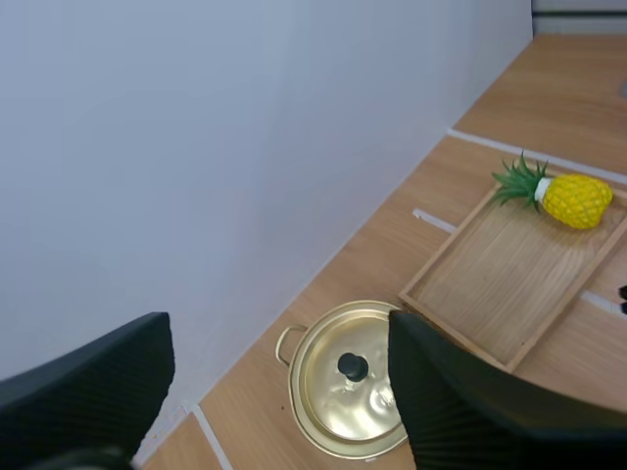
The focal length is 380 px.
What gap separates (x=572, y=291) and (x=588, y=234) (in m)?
0.088

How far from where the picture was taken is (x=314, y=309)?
1.910ft

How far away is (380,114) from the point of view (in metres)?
0.555

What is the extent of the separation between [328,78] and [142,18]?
8.67 inches

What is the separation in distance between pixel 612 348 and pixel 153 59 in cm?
53.4

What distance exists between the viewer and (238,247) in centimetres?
50.2

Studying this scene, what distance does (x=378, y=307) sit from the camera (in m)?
0.452

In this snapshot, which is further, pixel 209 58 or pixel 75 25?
pixel 209 58

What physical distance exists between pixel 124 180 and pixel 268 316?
307 mm

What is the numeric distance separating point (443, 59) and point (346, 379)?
0.488m

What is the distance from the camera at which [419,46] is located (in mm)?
545

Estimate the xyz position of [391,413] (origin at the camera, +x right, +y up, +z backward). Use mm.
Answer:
(73, -185, -381)

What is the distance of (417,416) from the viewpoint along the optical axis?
0.089 meters

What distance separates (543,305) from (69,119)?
1.703ft

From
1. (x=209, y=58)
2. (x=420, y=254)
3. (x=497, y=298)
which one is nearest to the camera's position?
(x=209, y=58)

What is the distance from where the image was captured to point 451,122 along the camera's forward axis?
0.664 metres

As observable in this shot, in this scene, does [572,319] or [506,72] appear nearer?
[572,319]

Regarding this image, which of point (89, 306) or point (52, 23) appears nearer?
point (52, 23)

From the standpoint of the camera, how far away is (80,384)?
0.241 ft

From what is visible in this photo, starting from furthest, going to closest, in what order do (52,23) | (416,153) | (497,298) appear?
(416,153), (497,298), (52,23)

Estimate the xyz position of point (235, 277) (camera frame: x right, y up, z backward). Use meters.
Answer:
(-0.112, -0.066, -0.521)

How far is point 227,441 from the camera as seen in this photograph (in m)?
0.523

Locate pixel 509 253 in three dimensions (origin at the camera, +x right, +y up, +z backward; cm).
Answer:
(24.5, -3.0, -48.5)
